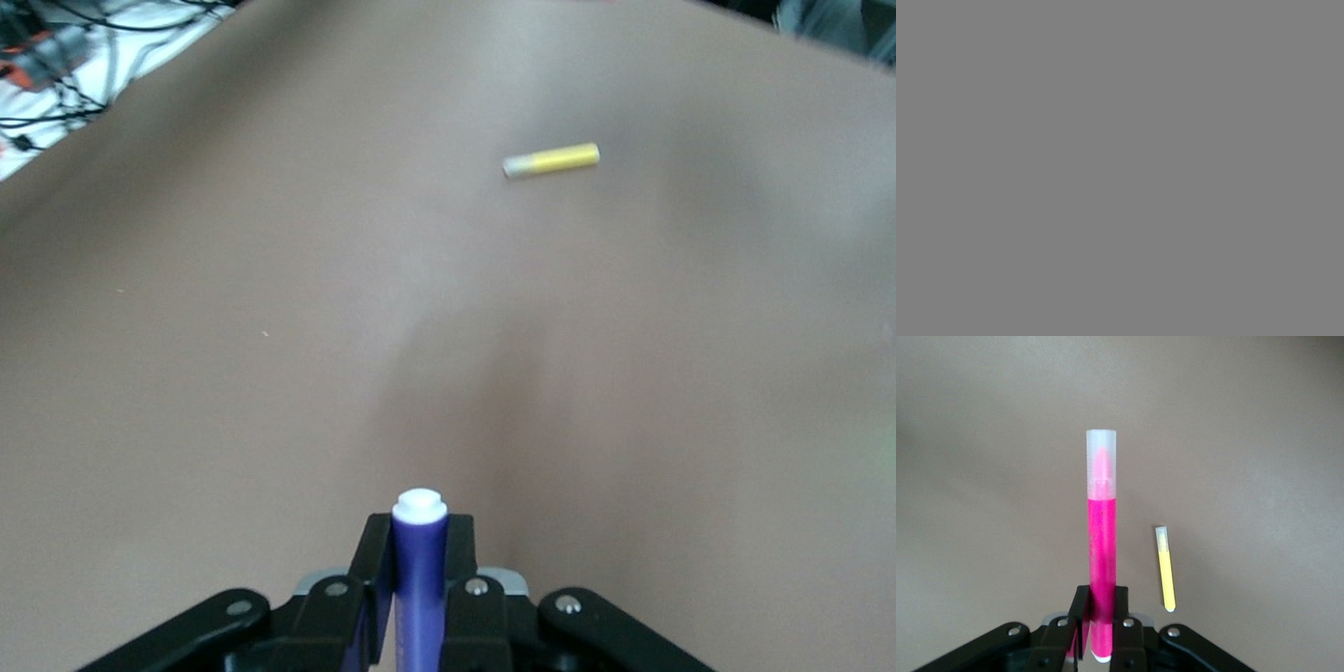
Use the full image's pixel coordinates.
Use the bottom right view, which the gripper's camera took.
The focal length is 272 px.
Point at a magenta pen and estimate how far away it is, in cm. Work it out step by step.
Location: (1102, 546)
Endpoints: (1088, 546), (1116, 546)
Size in the image = 1116 - 1088 = 28 px
Real size ≈ 1.5 cm
Depth = focal length * real size / size in the image = 272 * 1.5 / 28 = 14.6 cm
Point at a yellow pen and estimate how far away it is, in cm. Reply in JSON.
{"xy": [1165, 570], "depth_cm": 39.2}
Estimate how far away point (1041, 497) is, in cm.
38.4
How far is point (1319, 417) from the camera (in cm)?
35.2
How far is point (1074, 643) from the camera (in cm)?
11.3
